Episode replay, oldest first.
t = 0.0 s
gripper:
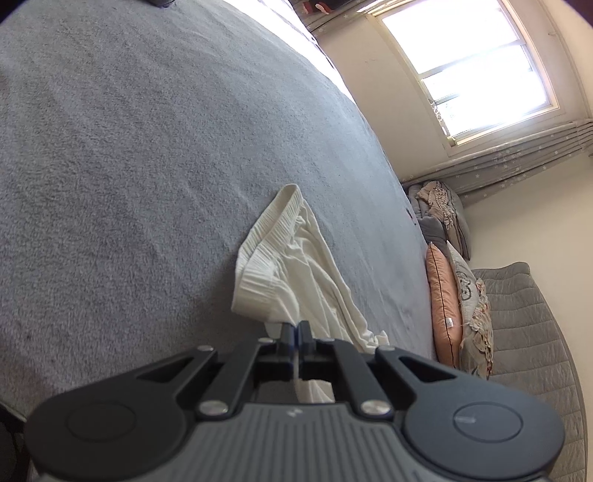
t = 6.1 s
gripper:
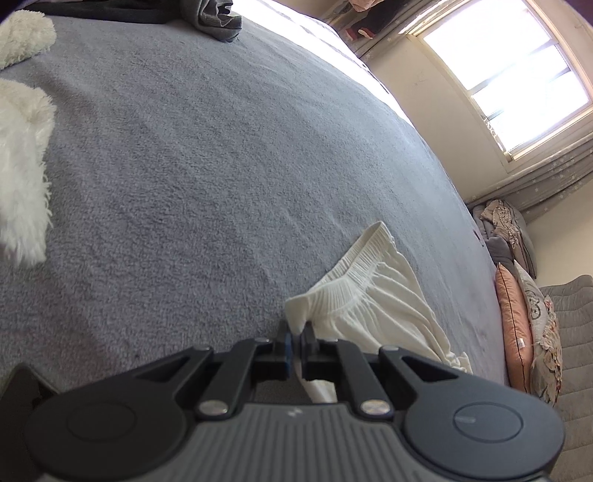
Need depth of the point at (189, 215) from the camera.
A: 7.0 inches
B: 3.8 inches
A: 7.0 inches
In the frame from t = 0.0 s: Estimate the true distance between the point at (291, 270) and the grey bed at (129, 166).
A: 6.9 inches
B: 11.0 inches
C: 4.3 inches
A: 6.9 inches
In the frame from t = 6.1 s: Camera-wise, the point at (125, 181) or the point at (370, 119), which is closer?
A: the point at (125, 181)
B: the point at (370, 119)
A: the point at (125, 181)
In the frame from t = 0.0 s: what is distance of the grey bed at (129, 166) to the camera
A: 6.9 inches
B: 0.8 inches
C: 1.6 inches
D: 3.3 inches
A: 6.9 inches
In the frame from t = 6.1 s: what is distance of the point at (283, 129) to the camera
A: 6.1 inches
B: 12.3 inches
B: 12.3 inches
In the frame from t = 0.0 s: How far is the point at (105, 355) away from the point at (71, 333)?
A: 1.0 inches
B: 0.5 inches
A: 1.0 inches
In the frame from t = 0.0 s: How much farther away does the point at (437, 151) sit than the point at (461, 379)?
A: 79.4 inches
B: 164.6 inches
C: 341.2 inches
A: 79.4 inches
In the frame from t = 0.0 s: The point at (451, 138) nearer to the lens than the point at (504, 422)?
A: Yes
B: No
B: No
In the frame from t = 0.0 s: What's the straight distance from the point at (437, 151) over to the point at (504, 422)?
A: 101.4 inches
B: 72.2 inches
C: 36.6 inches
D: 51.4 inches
A: 101.4 inches
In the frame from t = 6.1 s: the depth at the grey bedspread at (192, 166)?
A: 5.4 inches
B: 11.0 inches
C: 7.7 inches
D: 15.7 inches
C: 7.7 inches
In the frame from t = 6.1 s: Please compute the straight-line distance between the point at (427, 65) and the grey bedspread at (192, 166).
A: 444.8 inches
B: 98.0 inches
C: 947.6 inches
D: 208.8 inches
B: 98.0 inches
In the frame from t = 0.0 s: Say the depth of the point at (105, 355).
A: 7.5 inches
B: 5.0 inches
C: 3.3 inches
B: 5.0 inches
